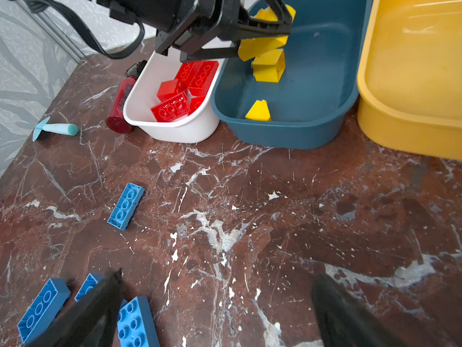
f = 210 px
Which arrow key, left or right, moves a cursor on this image from the yellow lego near (268,65) toward the red lego near (173,108)?
=> Left
Hauling the red lego near (173,108) over to the small yellow plastic brick near (257,113), which side of the red lego near (173,108) is the trailing side, left or right?
=> Left
If a perception system reported the yellow lego near (268,65)'s side relative to the gripper in the camera view without error, which side would it report, right or left?
=> Right
Swiping the small yellow plastic brick near (257,113) toward the gripper: right or left, from the camera's view?
=> Left
